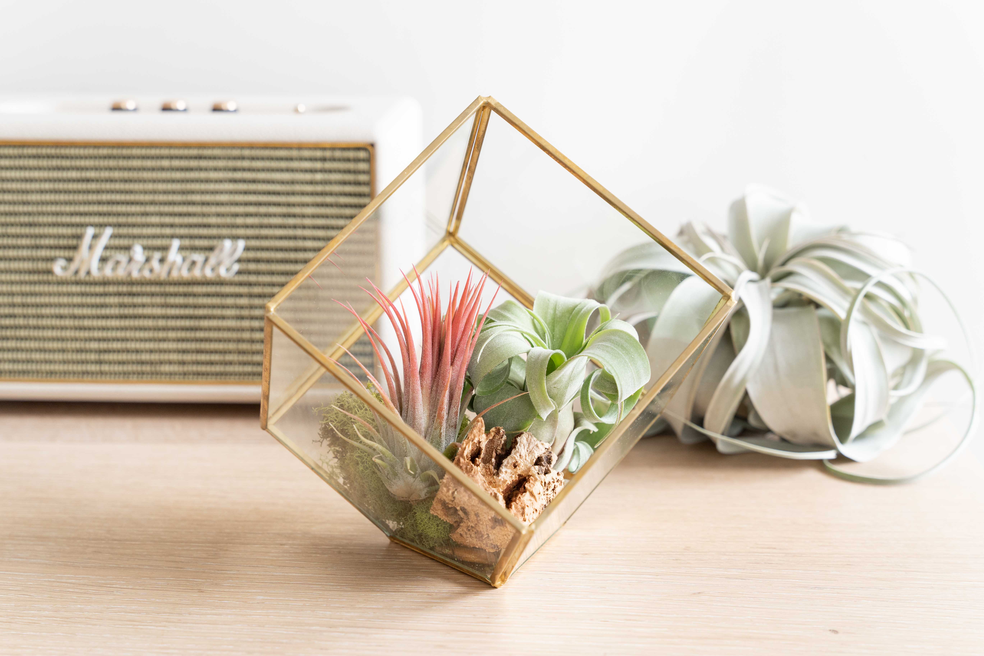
Input: I need to know if the cork bark piece near (x=501, y=482) is closer than 10 inches to the camera. Return a boolean.
Output: False
Input: For this image, determine the depth of the large air plant outside terrarium near (x=792, y=335).
Output: ~19.4 inches
Input: depth from camera for the spot at pixel (x=882, y=202)
Output: ~25.0 inches
